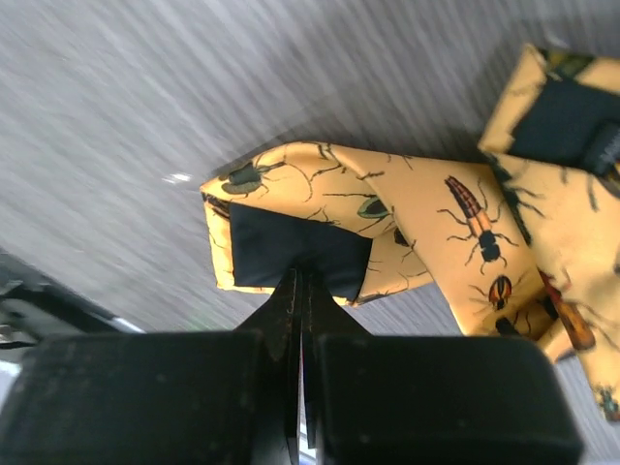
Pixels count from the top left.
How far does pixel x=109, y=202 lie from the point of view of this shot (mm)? 133
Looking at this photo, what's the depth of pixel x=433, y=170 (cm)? 10
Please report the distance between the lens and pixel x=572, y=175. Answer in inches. 3
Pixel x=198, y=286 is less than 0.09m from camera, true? No.
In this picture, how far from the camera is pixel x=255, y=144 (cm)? 11
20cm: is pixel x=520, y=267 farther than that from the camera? No.
